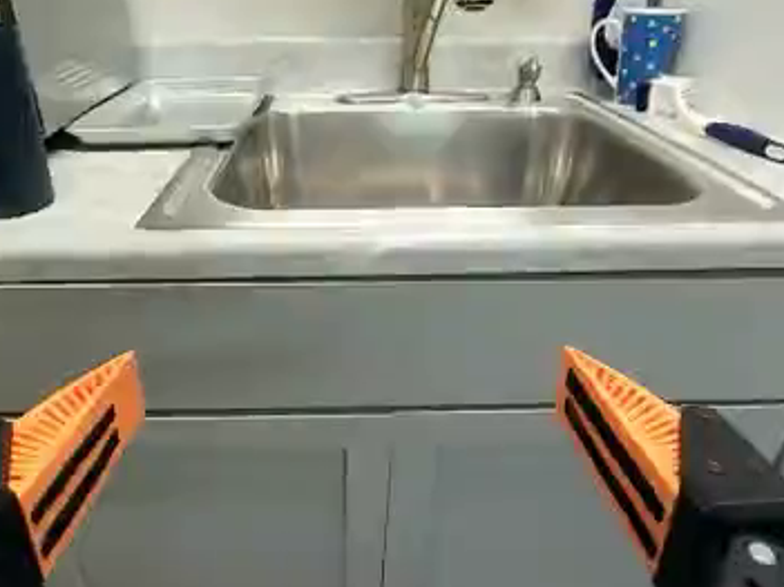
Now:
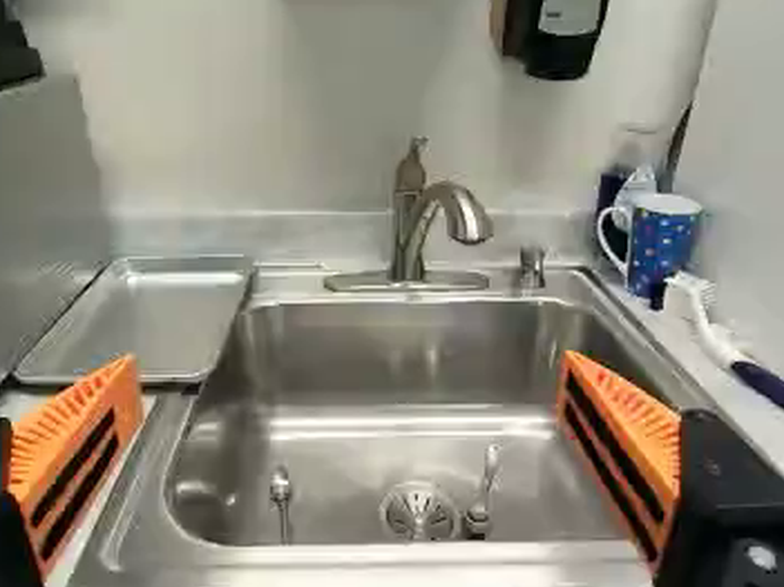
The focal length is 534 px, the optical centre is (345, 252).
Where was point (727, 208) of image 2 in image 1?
[709, 8]
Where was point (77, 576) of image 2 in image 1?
[143, 219]
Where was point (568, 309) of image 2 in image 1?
[562, 116]
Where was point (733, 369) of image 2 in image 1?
[708, 132]
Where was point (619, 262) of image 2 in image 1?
[610, 75]
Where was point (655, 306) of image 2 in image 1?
[641, 109]
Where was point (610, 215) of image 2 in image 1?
[603, 28]
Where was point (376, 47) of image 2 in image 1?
out of view
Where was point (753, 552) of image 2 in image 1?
on the gripper
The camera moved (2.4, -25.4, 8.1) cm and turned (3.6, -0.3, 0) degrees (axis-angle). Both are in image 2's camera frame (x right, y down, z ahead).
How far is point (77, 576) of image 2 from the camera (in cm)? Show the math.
In image 1: (143, 219)
Lens distortion: small
Corrected for the turn = (143, 219) rotated by (-3.6, 0.3, 0) degrees = (147, 253)
Disparity in y = 253 − 576 = -323 px
Pixels from centre = 253 − 252 = 1 px
Depth = (focal length × move down − pixels from centre × move ahead) ÷ disparity = (534 × (-25.4) − 1 × 8.1) ÷ (-323) = (-13563.6 − 8.1) ÷ (-323) = -13571.7 ÷ (-323) = 42.0 cm
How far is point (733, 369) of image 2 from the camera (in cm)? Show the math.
In image 1: (708, 132)
Lens distortion: small
Corrected for the turn = (708, 132) rotated by (-3.6, 0.3, 0) degrees = (708, 166)
Disparity in y = 166 − 369 = -203 px
Pixels from centre = 166 − 252 = -86 px
Depth = (focal length × move down − pixels from centre × move ahead) ÷ disparity = (534 × (-25.4) − (-86) × 8.1) ÷ (-203) = (-13563.6 − (-696.6)) ÷ (-203) = -12867 ÷ (-203) = 63.4 cm
